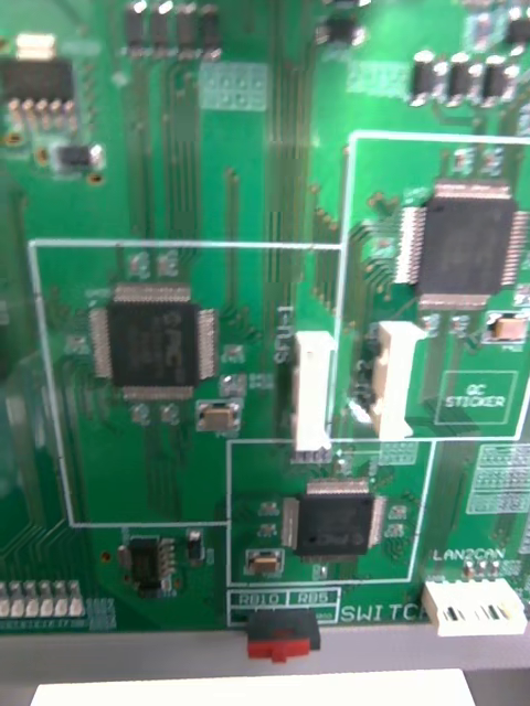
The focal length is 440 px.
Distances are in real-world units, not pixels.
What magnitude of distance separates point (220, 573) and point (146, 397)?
28 mm

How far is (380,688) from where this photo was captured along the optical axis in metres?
0.259

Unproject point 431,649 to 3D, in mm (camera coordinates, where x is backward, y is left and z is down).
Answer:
(-68, -27, 47)

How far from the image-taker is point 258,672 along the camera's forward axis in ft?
0.222

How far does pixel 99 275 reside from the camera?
0.046 meters

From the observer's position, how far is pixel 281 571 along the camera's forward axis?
61mm

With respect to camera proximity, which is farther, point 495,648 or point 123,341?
point 495,648

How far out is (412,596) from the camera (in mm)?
64

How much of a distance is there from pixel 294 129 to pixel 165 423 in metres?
0.035

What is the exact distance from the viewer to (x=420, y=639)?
6.7 cm

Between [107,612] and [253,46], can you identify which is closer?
[253,46]

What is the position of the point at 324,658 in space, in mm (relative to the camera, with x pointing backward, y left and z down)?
(-67, -10, 48)

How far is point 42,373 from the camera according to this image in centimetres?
4.9

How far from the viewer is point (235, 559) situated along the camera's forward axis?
60 millimetres

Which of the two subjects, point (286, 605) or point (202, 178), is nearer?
point (202, 178)

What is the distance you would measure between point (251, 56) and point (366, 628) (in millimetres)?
76

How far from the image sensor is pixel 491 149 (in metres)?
0.043

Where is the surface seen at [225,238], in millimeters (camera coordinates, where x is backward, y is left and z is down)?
(-45, 3, -12)

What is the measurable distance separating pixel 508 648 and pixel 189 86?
0.090 m
